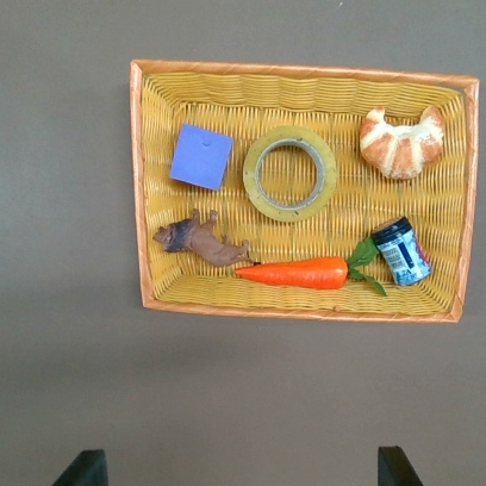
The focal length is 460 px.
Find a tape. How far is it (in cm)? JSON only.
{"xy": [286, 136], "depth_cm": 53.8}
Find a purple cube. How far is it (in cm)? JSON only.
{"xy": [201, 155], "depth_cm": 52.3}
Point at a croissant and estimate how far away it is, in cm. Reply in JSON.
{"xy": [397, 149], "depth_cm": 54.1}
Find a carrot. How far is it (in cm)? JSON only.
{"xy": [325, 273], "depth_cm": 58.3}
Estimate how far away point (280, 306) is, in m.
0.570
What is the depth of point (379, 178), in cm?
59.2
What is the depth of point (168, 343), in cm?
62.8
